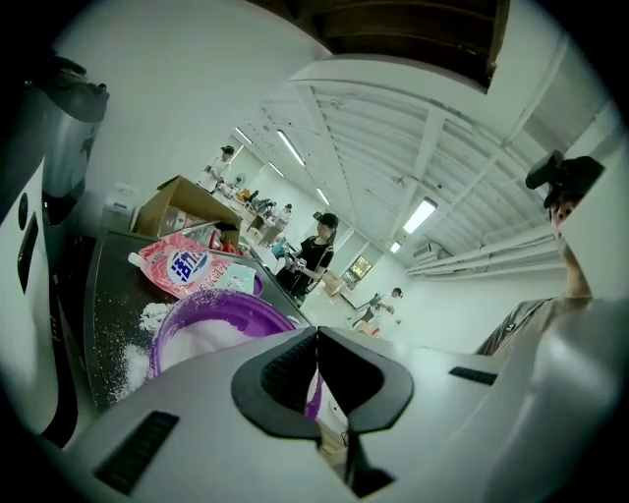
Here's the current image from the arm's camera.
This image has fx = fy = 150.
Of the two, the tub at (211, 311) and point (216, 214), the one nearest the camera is the tub at (211, 311).
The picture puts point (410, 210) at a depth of 2.308 m.
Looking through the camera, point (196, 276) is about 0.265 m away.
